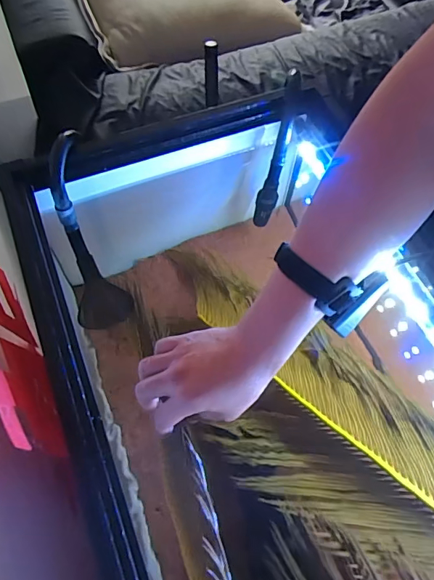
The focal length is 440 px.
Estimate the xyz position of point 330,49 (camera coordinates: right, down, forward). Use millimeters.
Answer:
(253, -536, 989)

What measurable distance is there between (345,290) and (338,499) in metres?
0.265

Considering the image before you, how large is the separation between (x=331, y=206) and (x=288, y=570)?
383 millimetres

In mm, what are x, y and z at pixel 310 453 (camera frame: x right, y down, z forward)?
(110, 191, 518)

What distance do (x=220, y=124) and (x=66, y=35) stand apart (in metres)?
0.558

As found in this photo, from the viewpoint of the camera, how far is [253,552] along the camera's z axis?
481 millimetres

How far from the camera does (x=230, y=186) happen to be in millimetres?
657

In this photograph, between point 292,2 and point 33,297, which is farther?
point 292,2

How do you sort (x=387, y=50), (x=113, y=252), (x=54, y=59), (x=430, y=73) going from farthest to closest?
(x=387, y=50), (x=54, y=59), (x=113, y=252), (x=430, y=73)

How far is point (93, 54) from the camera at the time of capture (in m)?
0.930

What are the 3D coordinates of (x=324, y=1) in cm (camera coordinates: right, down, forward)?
(34.9, -93.1, 143.8)

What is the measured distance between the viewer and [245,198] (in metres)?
0.682

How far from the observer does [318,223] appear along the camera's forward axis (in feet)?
1.175

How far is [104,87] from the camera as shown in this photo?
0.905m

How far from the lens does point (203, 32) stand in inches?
43.37

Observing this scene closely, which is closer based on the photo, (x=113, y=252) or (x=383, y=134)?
(x=383, y=134)

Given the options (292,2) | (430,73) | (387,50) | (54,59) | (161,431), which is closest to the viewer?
(430,73)

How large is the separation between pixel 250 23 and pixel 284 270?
1006 millimetres

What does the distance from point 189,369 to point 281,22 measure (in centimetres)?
113.7

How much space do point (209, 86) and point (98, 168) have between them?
12.80 inches

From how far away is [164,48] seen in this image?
1.055 meters

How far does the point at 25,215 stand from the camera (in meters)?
0.477

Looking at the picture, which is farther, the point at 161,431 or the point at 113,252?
the point at 113,252
